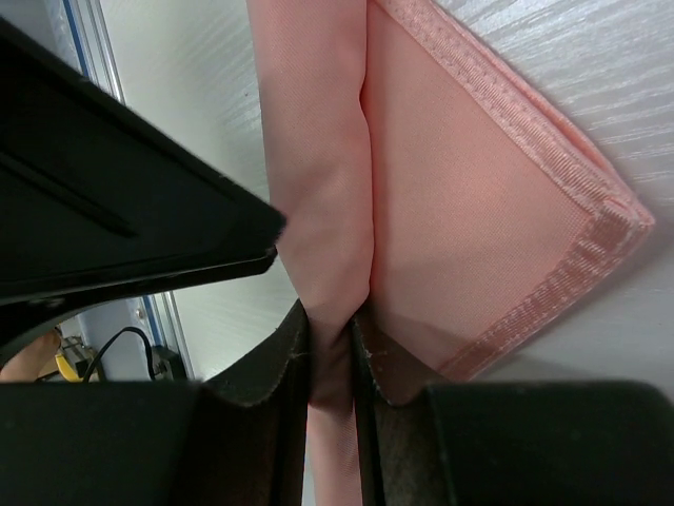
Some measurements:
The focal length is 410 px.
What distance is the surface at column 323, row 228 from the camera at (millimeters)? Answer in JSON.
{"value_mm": 125}
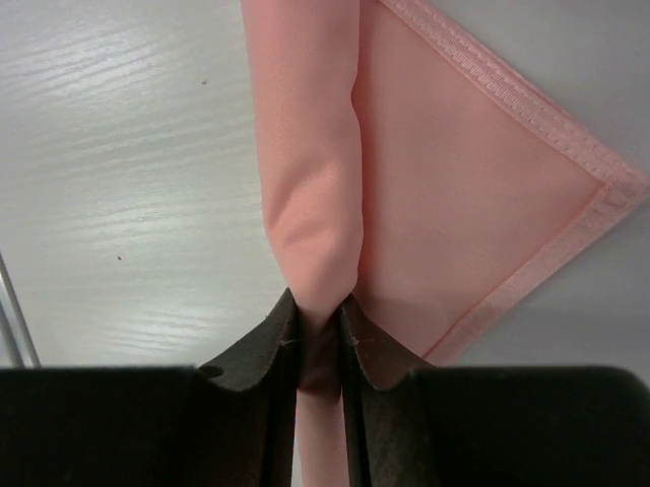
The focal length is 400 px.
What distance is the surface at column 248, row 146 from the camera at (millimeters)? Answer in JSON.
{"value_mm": 149}
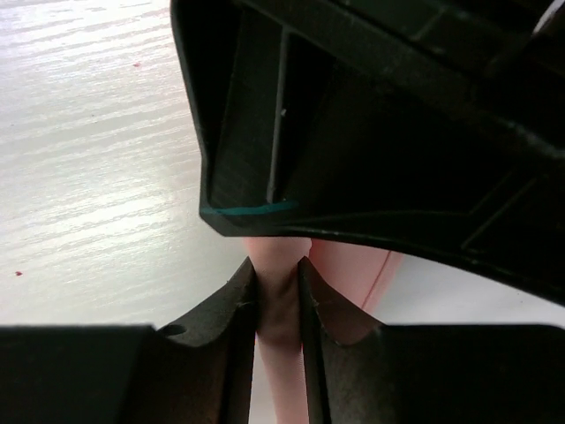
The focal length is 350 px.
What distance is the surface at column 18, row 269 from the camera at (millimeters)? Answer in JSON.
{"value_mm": 140}
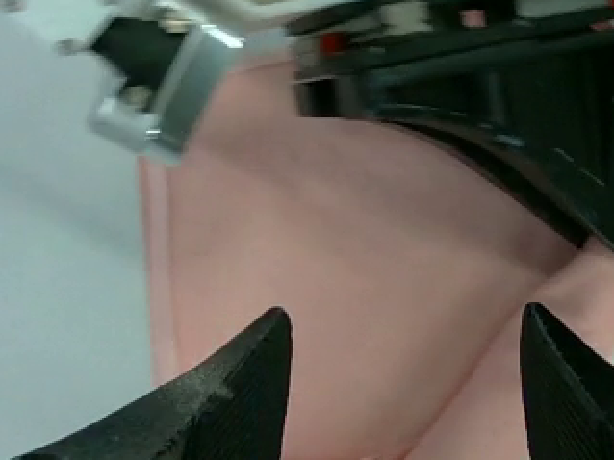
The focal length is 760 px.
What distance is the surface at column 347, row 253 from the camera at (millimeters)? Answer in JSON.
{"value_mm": 278}
